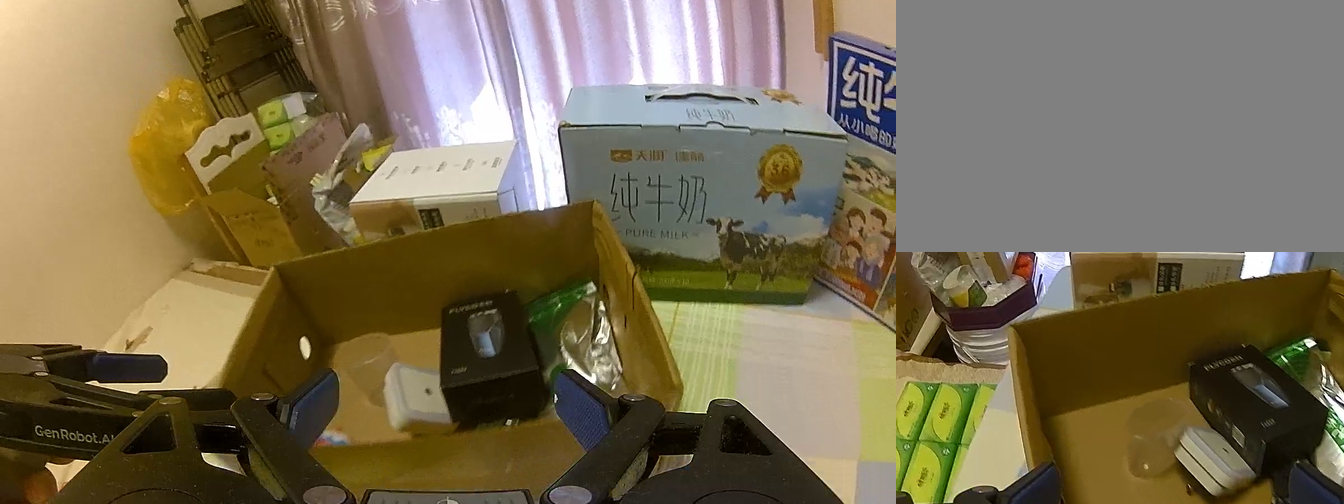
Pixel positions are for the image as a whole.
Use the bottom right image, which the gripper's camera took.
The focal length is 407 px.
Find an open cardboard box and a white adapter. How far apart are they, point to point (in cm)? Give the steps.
Open cardboard box: pixel (1100, 351), depth ≈ 35.9 cm
White adapter: pixel (1214, 465), depth ≈ 32.0 cm
Offset in the image plane ≈ 13.6 cm
Depth offset = 35.9 - 32.0 = 3.9 cm
Distance = √(offset in the image plane² + depth offset²) = √(13.6² + 3.9²) = 14.1 cm
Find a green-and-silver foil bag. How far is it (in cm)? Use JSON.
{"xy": [1338, 416], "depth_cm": 37.6}
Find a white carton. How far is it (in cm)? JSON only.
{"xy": [1154, 264], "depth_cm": 39.4}
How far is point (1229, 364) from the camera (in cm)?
40.4
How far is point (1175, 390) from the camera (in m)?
0.436
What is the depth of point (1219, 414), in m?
0.370
